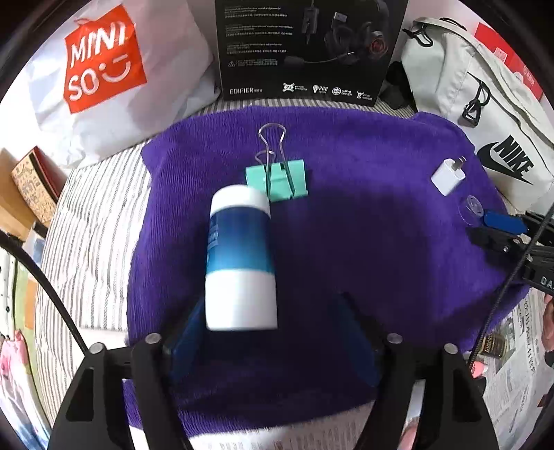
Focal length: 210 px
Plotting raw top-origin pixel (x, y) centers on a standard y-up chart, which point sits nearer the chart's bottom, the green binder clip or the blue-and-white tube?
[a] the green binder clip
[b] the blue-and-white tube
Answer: [a]
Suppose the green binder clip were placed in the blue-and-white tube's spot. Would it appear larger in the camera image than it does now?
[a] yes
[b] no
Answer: [a]
